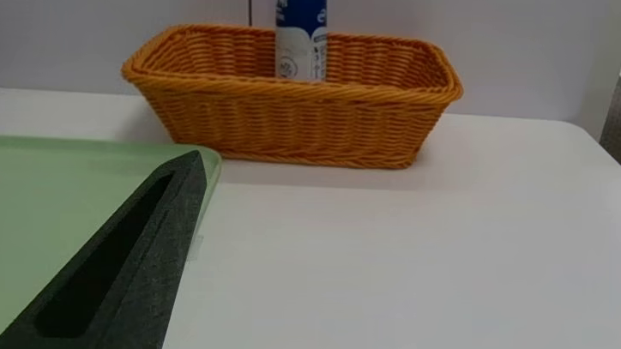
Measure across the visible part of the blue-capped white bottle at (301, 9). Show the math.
Physical span ≈ 4.5 cm
Edge pixels: (276, 9), (326, 9)
Span in the image = 326 - 276 = 50 px
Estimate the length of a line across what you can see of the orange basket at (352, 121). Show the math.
Physical span ≈ 25.6 cm
Edge pixels: (134, 85), (445, 107)
Span in the image = sqrt((445 - 134)^2 + (107 - 85)^2) = 312 px
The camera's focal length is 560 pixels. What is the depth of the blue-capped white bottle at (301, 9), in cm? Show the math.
Distance = focal length * physical span / span in the image = 560 * 4.5 / 50 = 50.4 cm
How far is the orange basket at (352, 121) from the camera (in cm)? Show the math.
Distance = focal length * physical span / span in the image = 560 * 25.6 / 312 = 45.9 cm
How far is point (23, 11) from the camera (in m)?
0.60
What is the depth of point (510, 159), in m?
0.57
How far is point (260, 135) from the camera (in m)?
0.50
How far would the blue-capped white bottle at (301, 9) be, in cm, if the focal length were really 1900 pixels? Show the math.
Distance = focal length * physical span / span in the image = 1900 * 4.5 / 50 = 171.0 cm
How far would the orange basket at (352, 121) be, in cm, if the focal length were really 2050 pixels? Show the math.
Distance = focal length * physical span / span in the image = 2050 * 25.6 / 312 = 168.2 cm
